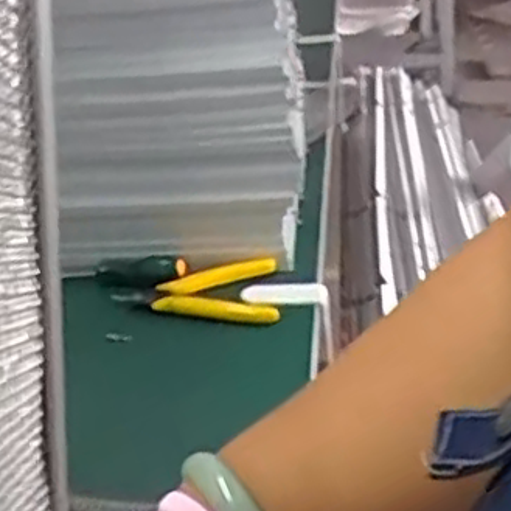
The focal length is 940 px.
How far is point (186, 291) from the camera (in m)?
0.710
